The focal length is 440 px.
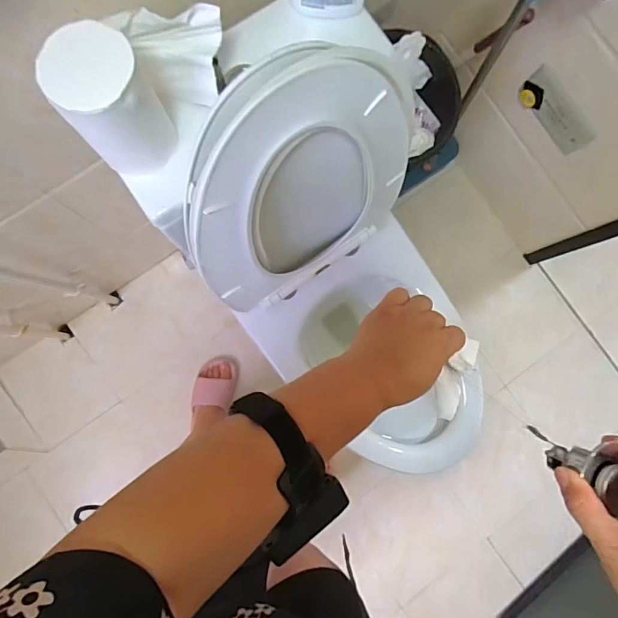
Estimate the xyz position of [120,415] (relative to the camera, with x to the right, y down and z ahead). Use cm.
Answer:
(-51.9, 29.3, 121.6)

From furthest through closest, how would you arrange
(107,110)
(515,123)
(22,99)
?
1. (515,123)
2. (22,99)
3. (107,110)

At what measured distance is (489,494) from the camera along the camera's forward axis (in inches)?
48.50

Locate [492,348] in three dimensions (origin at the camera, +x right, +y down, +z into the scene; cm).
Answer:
(54.7, 11.9, 131.7)

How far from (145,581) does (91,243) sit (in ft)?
2.830

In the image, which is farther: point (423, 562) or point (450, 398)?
point (423, 562)

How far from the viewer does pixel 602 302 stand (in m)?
1.274

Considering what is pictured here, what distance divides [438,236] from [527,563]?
37.11 inches

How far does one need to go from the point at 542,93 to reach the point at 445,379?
78.3 cm

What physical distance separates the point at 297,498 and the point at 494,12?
1.047 m

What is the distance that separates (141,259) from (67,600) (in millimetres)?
1023

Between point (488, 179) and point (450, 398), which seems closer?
point (450, 398)

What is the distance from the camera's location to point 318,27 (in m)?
0.542

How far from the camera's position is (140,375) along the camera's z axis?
1.217m

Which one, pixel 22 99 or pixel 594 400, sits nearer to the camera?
pixel 22 99

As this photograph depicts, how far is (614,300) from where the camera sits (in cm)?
126.8

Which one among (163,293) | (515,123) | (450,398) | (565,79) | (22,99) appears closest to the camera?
(450,398)

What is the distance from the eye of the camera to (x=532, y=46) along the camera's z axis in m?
0.857

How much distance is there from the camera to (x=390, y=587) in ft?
3.876

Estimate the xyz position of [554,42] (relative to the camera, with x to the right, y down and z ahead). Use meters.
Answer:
(0.451, -0.490, 0.812)

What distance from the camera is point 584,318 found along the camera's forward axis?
128.2 cm

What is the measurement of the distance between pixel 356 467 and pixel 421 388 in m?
0.946

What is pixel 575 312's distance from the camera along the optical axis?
4.224 feet
